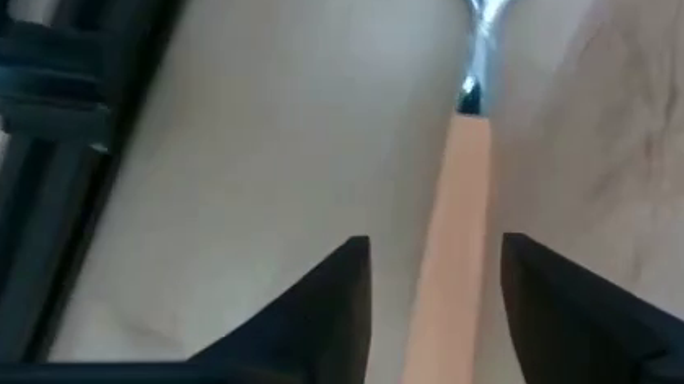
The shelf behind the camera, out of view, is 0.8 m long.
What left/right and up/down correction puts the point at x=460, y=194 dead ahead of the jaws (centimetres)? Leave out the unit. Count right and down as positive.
0.8, -0.4
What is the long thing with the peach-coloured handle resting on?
The long thing with the peach-coloured handle is resting on a pale, smooth-looking surface.
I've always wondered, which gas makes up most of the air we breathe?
Nitrogen
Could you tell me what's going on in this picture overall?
Two dark gripper fingers reach in from the bottom, on either side of a long object with a peach-coloured handle and a shiny metal neck. It lies on a pale surface, and part of a black object shows along the left side. The far end of the metal part is cut off by the top of the picture.
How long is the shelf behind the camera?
0.8 m
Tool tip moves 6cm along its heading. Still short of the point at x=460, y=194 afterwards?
no
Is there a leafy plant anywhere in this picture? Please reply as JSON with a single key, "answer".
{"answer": "no"}
